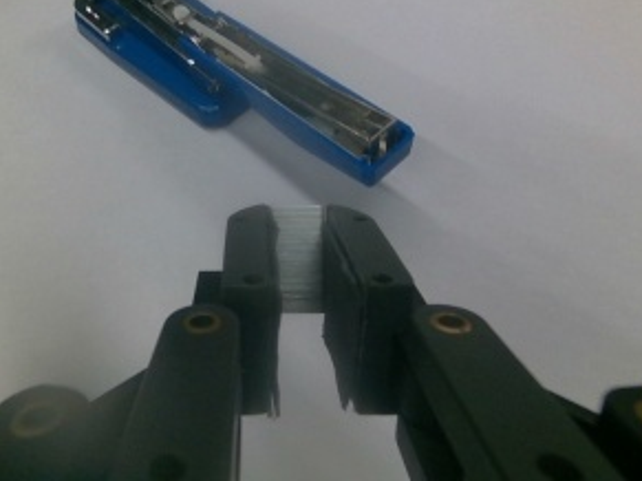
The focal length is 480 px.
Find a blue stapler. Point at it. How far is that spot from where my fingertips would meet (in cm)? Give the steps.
Where the fingertips would meet: at (290, 243), depth ≈ 11.2 cm
Blue stapler: at (206, 62), depth ≈ 21.3 cm
Forward = object depth - fingertip depth = 21.3 - 11.2 = 10.1 cm
Right of the fingertips ≈ -3.0 cm
Down from the fingertips ≈ -7.4 cm
Distance = √(forward² + right² + down²) = √(10.1² + (-3.0)² + (-7.4)²) = 12.9 cm
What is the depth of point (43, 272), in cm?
20.1
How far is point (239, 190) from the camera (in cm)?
20.7
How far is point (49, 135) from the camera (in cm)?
24.1
